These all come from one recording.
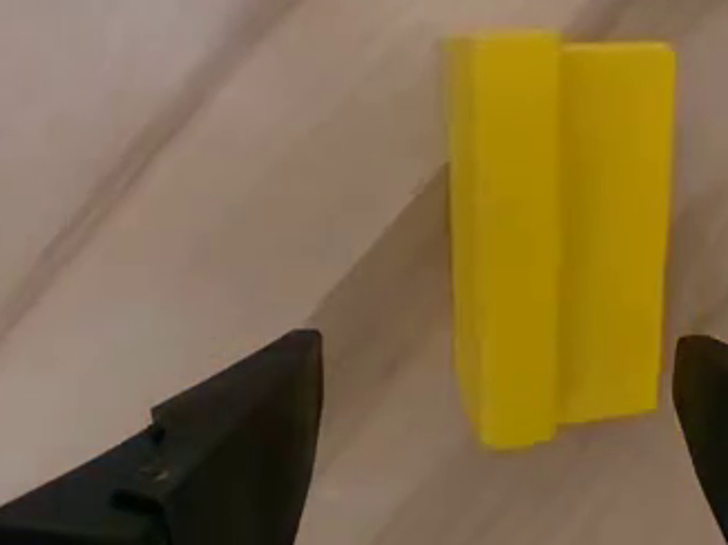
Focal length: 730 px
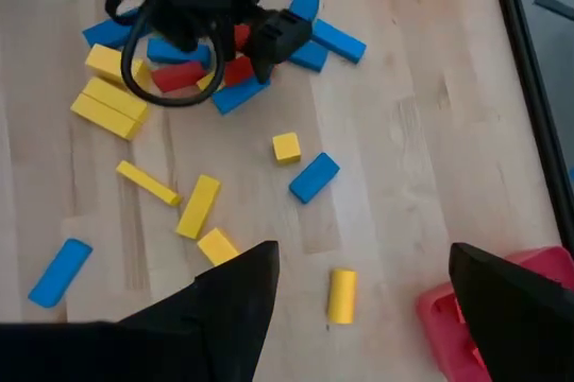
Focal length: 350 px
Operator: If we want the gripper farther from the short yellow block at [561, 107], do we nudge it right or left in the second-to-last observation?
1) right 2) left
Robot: 2) left
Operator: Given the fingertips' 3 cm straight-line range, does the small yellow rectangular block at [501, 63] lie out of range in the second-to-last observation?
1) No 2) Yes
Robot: 2) Yes
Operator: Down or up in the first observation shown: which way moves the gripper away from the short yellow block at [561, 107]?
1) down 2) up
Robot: 1) down
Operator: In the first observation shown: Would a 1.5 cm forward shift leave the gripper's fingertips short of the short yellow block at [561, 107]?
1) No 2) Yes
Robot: 2) Yes
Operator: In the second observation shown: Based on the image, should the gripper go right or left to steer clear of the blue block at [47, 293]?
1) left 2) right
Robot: 2) right
